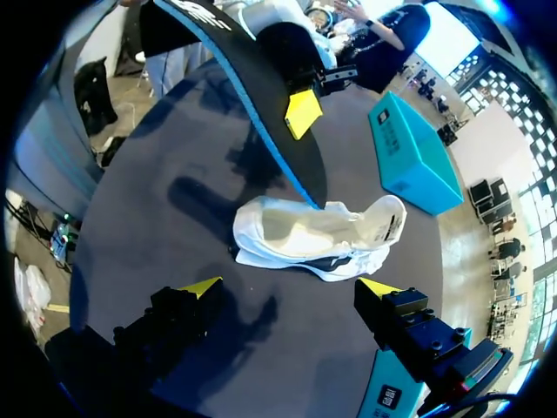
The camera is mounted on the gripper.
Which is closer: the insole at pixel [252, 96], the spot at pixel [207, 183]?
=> the insole at pixel [252, 96]
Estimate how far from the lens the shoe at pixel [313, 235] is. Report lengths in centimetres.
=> 29.9 centimetres
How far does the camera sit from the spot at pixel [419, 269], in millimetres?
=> 403 millimetres
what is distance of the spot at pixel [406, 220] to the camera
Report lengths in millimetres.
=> 446 millimetres
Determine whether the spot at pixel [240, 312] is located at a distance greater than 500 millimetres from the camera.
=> no
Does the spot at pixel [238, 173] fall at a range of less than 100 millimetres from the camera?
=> no
